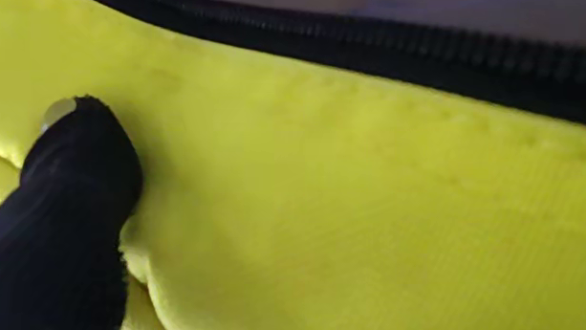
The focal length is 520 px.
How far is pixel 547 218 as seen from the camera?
0.078 meters

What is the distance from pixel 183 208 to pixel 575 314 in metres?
0.060

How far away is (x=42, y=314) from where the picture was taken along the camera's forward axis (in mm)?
60

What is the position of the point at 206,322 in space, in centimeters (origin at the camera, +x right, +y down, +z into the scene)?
(-1.6, 2.8, 9.2)

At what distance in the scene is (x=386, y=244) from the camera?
0.084 m

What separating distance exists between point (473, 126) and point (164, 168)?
2.08 inches

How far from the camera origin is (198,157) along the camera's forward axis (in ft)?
0.315

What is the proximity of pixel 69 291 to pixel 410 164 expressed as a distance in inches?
2.10

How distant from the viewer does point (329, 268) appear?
0.086m

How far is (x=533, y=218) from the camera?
0.079 m

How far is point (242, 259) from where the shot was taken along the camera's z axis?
0.298 ft

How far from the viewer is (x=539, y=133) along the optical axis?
0.080 metres

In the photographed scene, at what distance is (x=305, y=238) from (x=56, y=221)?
1.55 inches

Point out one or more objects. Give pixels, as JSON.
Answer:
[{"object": "zipper", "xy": [463, 53]}]

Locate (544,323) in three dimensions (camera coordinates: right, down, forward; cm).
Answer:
(3.2, 2.1, 7.7)
